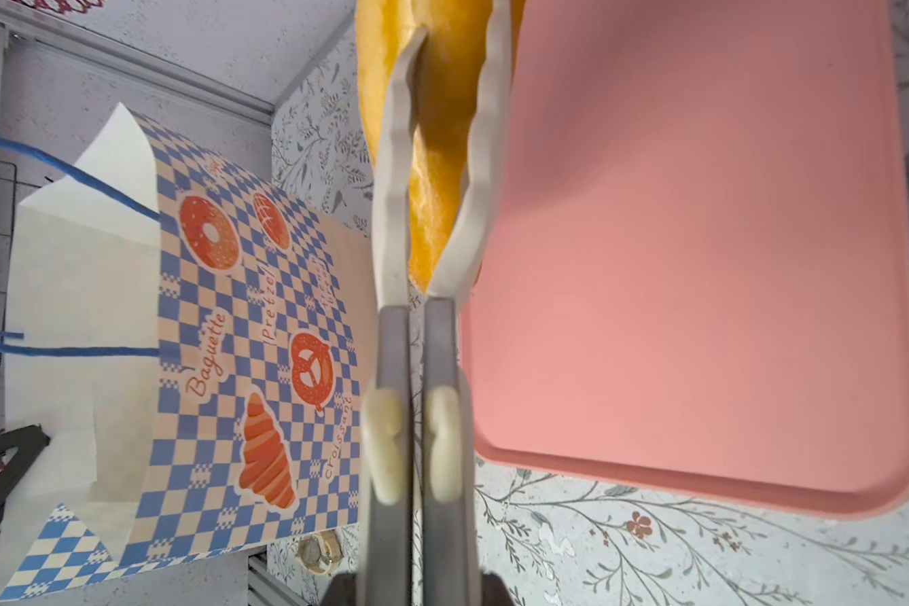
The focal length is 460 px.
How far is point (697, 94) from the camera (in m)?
0.27
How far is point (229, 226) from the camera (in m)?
0.31
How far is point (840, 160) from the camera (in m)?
0.22
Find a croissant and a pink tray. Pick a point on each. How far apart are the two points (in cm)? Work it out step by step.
Croissant: pixel (267, 472), depth ≈ 28.7 cm
Pink tray: pixel (692, 336), depth ≈ 26.5 cm
Offset in the image plane ≈ 26.7 cm
Depth offset = 28.7 − 26.5 = 2.2 cm
Straight-line distance = √(offset in the image plane² + depth offset²) = √(26.7² + 2.2²) = 26.8 cm
